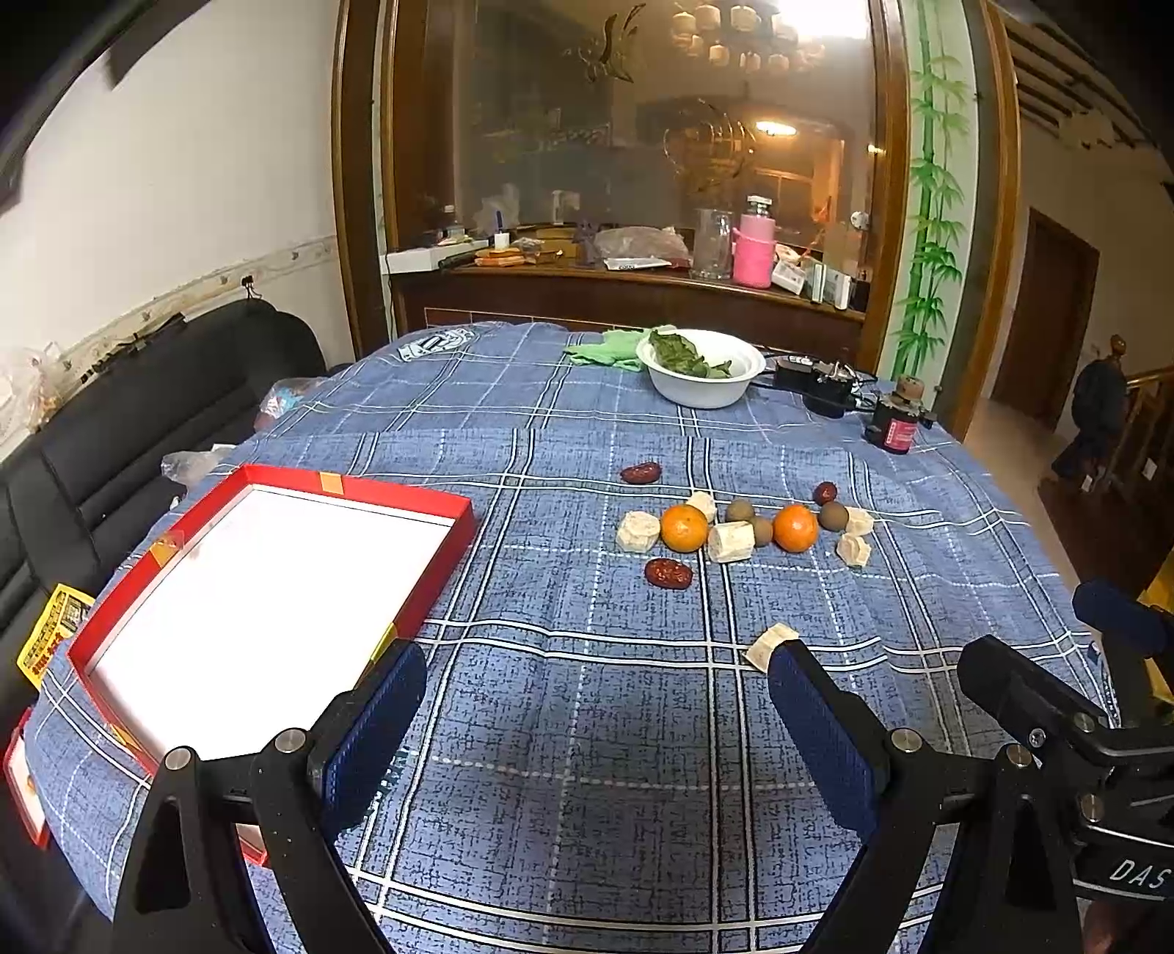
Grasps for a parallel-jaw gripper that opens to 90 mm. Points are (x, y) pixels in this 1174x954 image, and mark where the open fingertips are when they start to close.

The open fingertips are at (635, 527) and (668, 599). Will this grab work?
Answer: No

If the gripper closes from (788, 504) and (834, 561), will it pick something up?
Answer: No

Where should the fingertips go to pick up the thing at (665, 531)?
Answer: [[707, 511], [751, 565]]

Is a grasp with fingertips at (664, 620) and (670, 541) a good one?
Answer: No

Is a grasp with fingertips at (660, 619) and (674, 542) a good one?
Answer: No

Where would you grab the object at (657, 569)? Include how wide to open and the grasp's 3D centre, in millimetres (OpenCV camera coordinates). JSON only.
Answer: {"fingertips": [[615, 561], [721, 593]], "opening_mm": 71, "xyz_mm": [49, 35, 280]}

